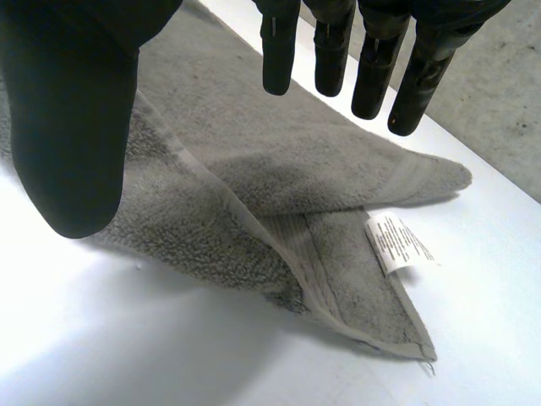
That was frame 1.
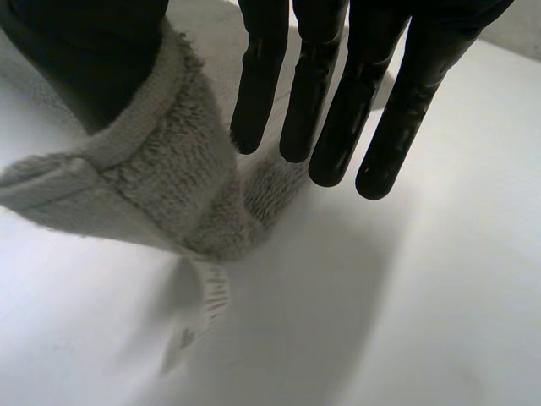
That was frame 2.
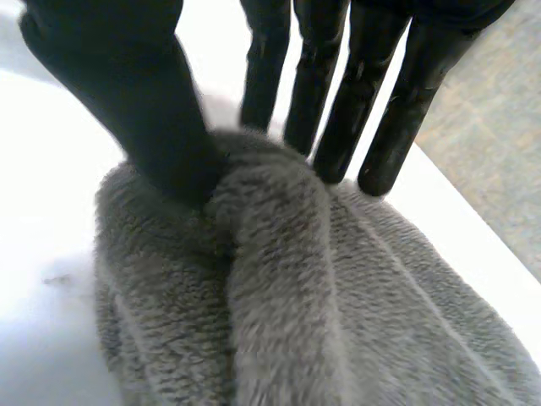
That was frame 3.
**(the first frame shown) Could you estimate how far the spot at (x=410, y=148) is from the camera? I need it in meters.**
Roughly 0.515 m from the viewpoint.

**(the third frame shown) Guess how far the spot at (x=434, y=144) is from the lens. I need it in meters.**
I'd estimate 0.761 m.

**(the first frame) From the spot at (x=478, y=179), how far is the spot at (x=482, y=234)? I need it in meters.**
Around 0.128 m, point to point.

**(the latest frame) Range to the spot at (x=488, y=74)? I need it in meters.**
I'd say 0.693 m.

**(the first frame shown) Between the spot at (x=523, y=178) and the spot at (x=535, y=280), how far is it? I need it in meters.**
Roughly 0.220 m in a straight line.

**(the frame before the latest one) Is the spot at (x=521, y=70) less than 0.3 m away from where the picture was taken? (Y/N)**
N

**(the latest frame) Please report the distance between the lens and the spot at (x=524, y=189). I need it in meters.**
It's about 0.596 m away.

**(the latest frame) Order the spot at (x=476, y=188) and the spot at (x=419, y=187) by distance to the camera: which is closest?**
It looks like the spot at (x=419, y=187) is nearer.

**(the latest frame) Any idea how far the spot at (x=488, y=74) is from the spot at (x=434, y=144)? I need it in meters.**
Close to 0.172 m.

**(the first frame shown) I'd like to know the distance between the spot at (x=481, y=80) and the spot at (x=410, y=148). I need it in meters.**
I'd say 0.197 m.

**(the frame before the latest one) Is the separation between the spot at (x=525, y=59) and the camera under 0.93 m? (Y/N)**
Y

